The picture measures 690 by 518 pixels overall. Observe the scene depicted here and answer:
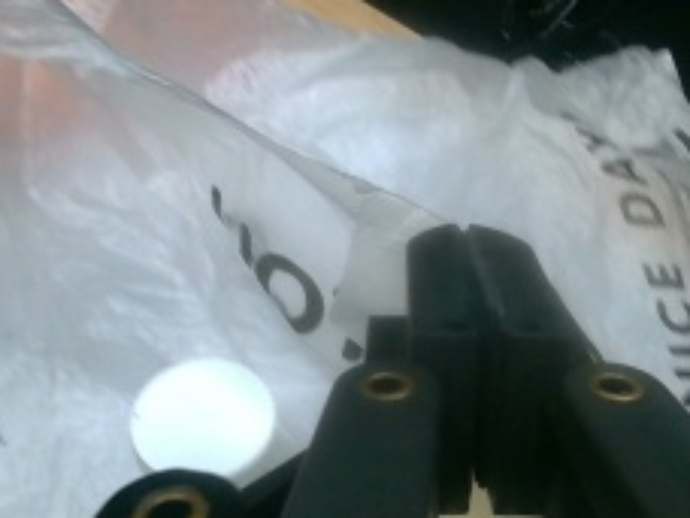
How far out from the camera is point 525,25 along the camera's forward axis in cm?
174.8

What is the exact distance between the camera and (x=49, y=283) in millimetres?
287

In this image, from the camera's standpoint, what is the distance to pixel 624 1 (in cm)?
180.6

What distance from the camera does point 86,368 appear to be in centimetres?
26.2

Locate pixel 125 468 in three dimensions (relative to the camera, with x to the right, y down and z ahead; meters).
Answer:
(-0.075, 0.073, 0.235)

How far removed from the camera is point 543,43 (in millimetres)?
1796

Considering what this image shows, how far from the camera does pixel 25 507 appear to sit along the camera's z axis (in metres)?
0.224

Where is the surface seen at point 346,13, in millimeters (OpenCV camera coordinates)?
(2, -196, 528)

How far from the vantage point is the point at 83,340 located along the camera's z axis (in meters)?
0.270

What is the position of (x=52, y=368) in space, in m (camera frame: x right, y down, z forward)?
(-0.110, 0.042, 0.261)

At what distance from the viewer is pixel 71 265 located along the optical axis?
288 millimetres

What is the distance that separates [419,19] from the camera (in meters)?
1.449
